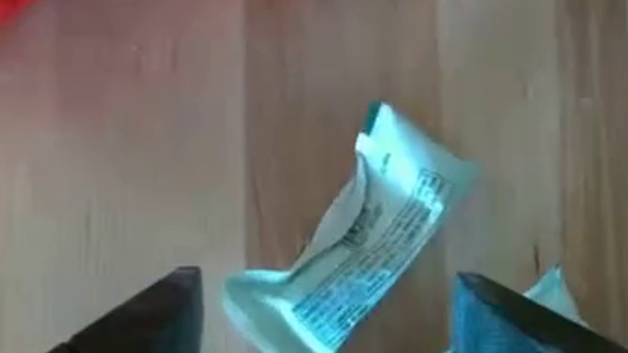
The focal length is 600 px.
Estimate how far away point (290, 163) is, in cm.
13.2
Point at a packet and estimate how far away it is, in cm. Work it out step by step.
Location: (298, 307)
Opposite edges: (259, 346), (427, 138)
Size in pixels = sqrt((427 - 259)**2 + (346 - 138)**2) = 267 px
True size ~ 5.8 cm
Distance from the camera = focal length * true size / size in pixels = 600 * 5.8 / 267 = 13.0 cm
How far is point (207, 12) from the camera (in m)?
0.135
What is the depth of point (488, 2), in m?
0.135
